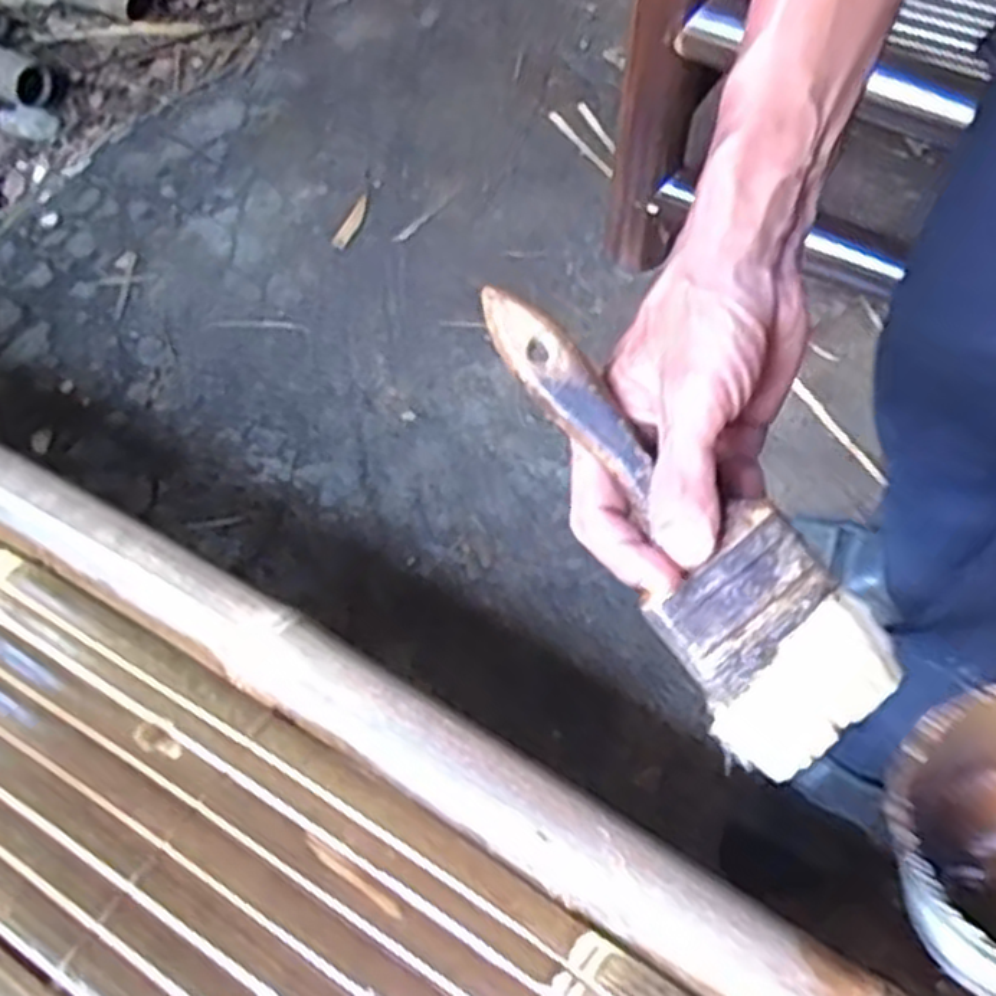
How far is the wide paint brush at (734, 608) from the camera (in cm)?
37.1
